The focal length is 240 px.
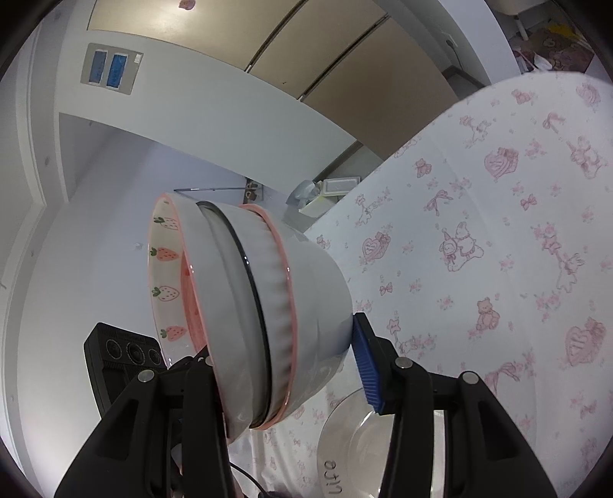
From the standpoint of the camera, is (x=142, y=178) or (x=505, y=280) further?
(x=142, y=178)

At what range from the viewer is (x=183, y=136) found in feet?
4.391

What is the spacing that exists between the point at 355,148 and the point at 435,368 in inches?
64.33

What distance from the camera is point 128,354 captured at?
153mm

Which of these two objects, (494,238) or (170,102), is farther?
(170,102)

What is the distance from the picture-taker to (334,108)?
2.655 feet

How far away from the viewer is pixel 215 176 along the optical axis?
9.744 feet

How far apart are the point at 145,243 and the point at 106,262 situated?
515mm

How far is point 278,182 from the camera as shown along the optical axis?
1.836 m

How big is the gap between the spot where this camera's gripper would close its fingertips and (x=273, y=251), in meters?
0.059

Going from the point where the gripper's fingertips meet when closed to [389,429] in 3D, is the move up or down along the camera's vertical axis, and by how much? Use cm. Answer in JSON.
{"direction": "down", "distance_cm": 13.7}

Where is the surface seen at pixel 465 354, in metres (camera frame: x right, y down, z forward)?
(0.145, 0.090, 0.164)

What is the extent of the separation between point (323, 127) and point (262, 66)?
82.8cm

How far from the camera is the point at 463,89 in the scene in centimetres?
87.7

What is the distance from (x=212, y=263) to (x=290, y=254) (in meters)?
0.031

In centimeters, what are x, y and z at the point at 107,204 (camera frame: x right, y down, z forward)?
(-225.8, -58.5, 192.4)

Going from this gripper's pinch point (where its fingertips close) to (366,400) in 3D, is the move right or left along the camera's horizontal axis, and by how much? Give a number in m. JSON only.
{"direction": "right", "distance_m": 0.059}

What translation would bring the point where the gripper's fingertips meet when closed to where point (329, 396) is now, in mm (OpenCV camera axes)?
(30, 151, 144)

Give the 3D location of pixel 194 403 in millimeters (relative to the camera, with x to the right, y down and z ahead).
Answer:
(-33, 44, 53)

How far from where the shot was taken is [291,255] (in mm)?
89

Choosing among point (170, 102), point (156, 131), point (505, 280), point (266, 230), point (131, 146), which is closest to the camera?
point (266, 230)

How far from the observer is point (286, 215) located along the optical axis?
2129 mm

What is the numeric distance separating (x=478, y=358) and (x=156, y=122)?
6.124 ft

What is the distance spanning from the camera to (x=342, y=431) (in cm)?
20.5

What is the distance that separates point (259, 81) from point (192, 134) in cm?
61.3

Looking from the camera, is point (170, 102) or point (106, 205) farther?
point (106, 205)

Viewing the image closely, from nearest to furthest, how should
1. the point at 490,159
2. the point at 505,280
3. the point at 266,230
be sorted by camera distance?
the point at 266,230 < the point at 505,280 < the point at 490,159
